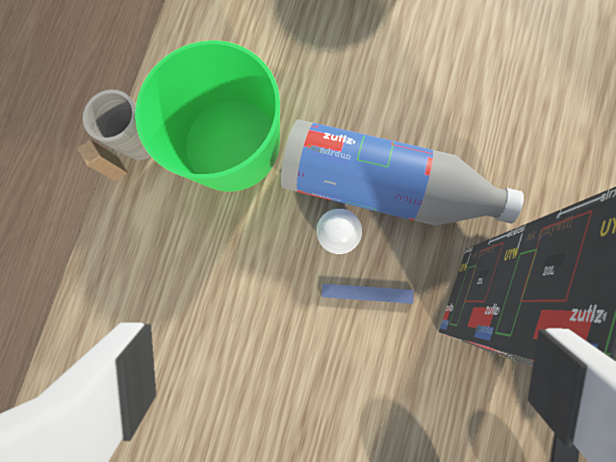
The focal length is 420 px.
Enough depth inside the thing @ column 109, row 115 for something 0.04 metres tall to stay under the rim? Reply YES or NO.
YES
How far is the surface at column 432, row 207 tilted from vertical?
42 deg
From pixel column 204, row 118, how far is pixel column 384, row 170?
0.21 metres
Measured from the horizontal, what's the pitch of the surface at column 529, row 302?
90 deg
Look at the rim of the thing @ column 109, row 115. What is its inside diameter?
0.04 metres
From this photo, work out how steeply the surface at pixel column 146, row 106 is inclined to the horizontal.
83 deg
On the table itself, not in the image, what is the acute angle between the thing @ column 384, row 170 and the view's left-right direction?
15 deg
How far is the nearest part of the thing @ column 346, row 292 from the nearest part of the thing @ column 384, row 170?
0.06 metres
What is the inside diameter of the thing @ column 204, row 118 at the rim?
0.12 metres
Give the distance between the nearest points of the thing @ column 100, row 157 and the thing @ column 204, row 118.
0.05 metres
